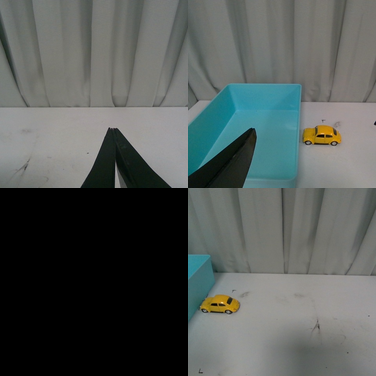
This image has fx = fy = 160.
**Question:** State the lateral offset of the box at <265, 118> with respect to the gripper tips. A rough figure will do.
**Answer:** left 13 centimetres

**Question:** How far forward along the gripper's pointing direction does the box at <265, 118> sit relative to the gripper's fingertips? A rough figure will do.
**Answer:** approx. 33 centimetres

